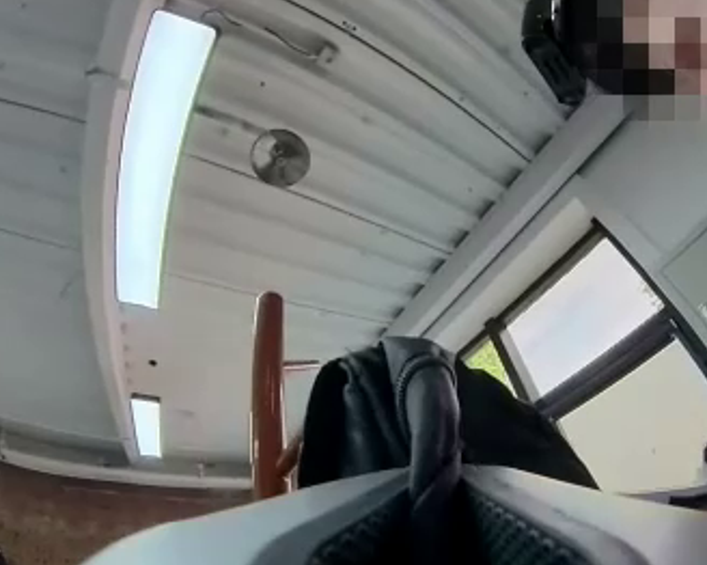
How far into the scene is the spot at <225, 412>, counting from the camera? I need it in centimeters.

311 cm.

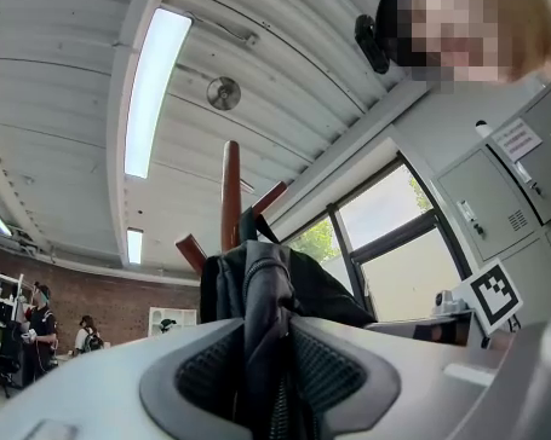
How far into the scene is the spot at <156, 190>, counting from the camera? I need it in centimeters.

196 cm.

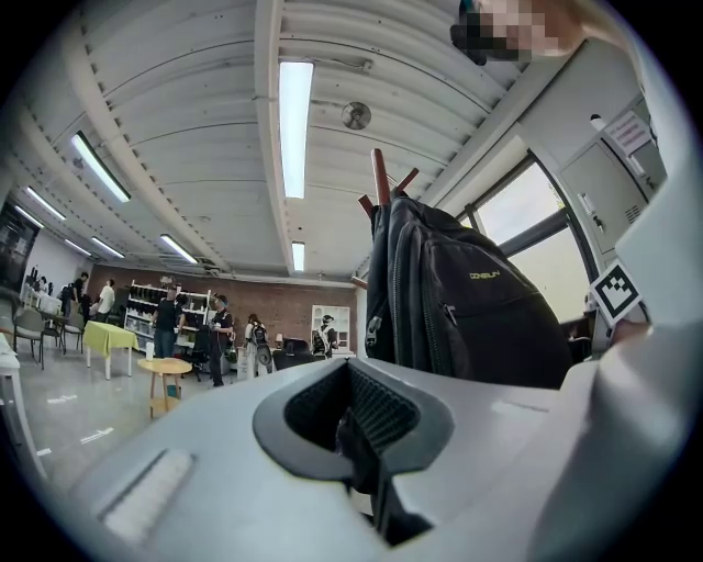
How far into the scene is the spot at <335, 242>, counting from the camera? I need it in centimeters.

319 cm.

